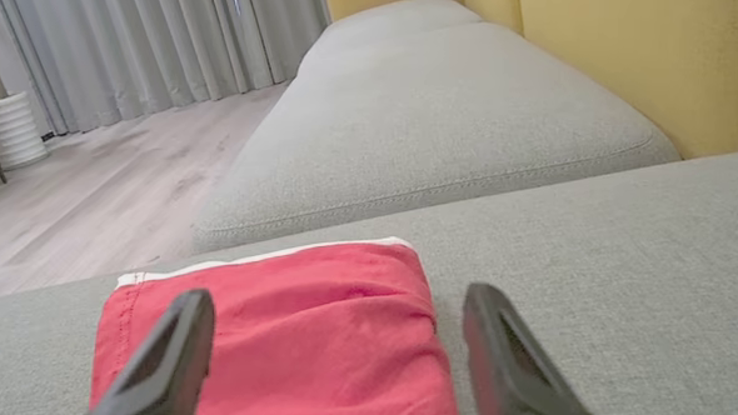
(1) Now determine: the surface at [217, 6] or the surface at [534, 405], which is farther from the camera?
Solution: The surface at [217, 6]
(2) Give me the depth of the surface at [204, 99].
Solution: 390 centimetres
(3) Give me the depth of the surface at [217, 38].
Solution: 377 centimetres
